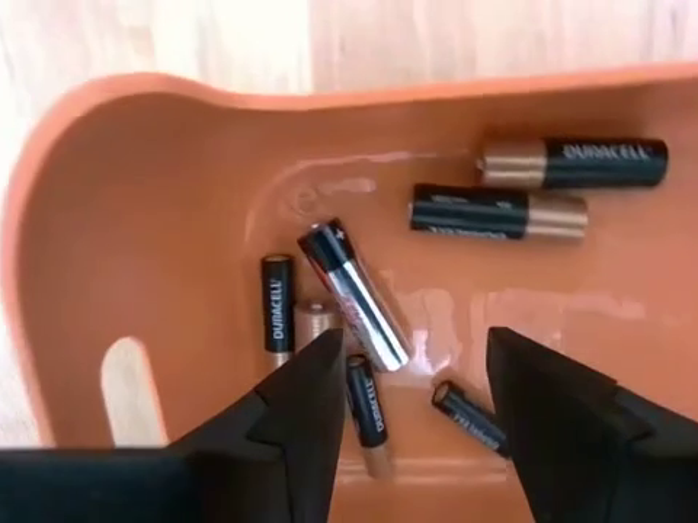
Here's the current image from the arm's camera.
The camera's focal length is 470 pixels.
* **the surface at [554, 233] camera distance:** 0.128m
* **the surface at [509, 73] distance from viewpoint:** 0.131m
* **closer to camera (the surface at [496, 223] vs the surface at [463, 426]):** The surface at [496, 223]
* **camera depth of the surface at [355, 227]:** 0.144m
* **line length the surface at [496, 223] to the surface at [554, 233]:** 0.017m
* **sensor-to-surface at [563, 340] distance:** 0.145m
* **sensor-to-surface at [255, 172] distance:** 0.142m
